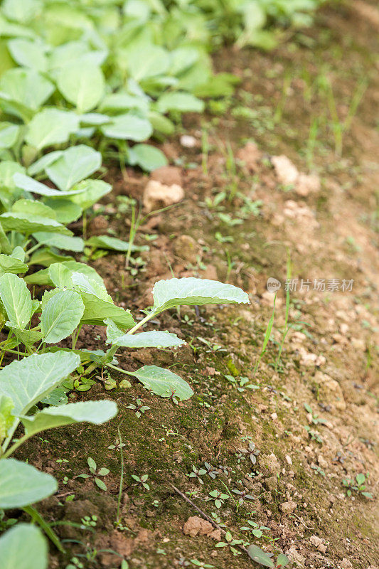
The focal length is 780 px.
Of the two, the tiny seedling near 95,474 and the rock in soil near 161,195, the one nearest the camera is the tiny seedling.
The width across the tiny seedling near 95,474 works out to 24 mm.
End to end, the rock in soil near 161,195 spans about 44 mm.
